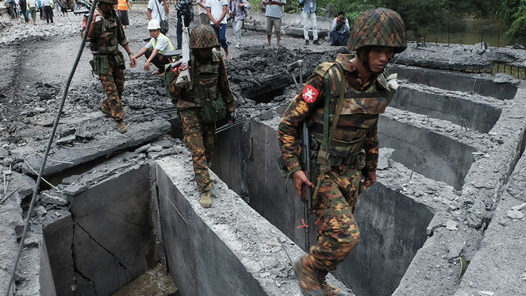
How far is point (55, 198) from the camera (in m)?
4.098
